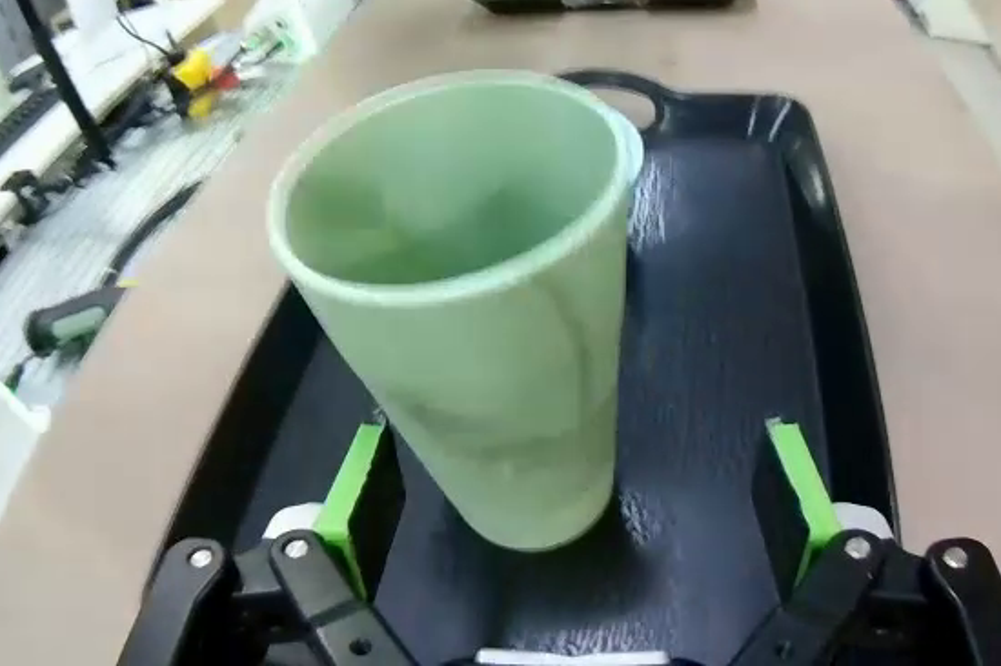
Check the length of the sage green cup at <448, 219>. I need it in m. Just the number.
0.119
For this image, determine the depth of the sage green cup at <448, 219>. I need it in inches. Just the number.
7.9
